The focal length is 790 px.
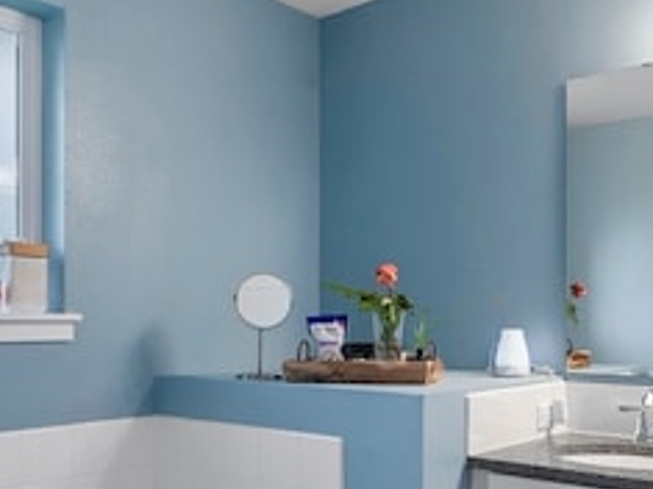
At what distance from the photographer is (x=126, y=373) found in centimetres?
244

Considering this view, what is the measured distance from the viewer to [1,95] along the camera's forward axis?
243 centimetres

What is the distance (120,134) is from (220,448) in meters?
0.99

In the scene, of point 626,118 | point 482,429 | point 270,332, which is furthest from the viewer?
point 270,332

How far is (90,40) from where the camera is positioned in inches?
97.1

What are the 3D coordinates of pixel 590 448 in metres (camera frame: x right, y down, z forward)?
(0.71, 0.55, 2.00)

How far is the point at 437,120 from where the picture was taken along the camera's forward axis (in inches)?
108

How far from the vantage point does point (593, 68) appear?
2.38 metres

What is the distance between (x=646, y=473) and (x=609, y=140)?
1.06 metres

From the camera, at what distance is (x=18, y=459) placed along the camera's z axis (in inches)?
85.3

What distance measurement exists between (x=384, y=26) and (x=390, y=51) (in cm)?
10

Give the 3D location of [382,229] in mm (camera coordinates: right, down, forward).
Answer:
(211, -39, 2862)

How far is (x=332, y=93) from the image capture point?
309 centimetres

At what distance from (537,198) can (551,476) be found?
1019 mm

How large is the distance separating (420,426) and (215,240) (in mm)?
1214

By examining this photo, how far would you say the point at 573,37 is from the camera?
243 cm

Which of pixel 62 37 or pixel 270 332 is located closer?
pixel 62 37

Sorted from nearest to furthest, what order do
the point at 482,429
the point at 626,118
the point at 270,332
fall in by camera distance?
the point at 482,429
the point at 626,118
the point at 270,332

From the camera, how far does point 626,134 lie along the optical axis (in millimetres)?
2277

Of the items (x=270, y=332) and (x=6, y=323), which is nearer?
(x=6, y=323)

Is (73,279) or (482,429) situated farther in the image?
(73,279)

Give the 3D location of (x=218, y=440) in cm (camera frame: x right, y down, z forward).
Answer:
(-30, 57, 224)

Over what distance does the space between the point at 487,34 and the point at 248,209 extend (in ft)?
3.25
